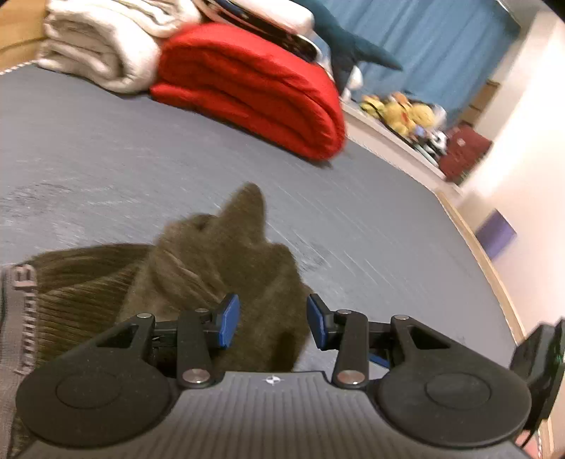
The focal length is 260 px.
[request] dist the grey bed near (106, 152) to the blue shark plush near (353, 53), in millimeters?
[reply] ~760 millimeters
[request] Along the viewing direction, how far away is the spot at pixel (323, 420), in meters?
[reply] The spot at pixel (323, 420) sits about 0.046 meters away.
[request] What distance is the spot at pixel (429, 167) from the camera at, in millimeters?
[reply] About 1263 millimeters.
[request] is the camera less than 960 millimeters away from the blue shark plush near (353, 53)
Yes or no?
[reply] yes
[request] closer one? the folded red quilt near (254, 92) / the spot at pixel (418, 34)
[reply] The folded red quilt near (254, 92) is closest.
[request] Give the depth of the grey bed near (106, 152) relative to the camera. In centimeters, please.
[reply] Maybe 40.4 centimeters.
